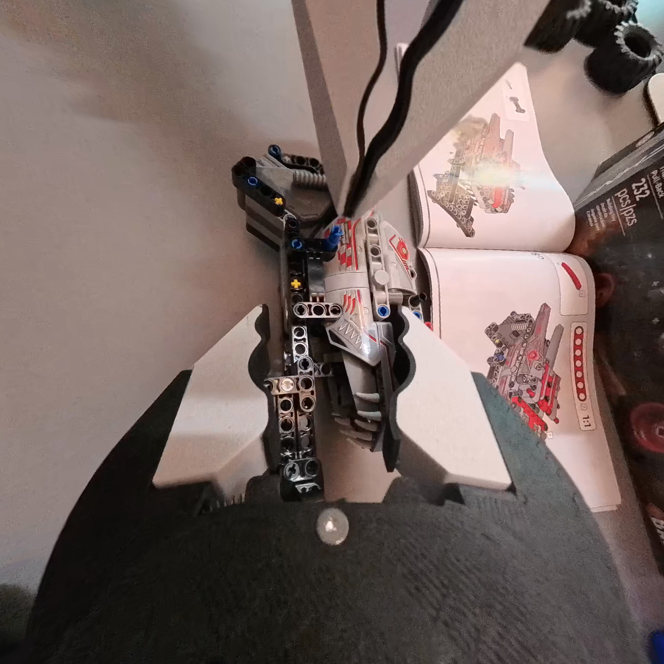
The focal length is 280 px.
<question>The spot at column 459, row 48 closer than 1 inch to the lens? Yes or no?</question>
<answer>No.</answer>
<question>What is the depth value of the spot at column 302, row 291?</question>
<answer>About 5.4 inches.</answer>
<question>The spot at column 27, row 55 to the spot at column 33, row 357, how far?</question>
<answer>About 8.7 inches.</answer>
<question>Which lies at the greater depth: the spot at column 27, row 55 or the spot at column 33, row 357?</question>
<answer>The spot at column 27, row 55.</answer>
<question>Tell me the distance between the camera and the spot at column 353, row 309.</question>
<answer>About 5.2 inches.</answer>
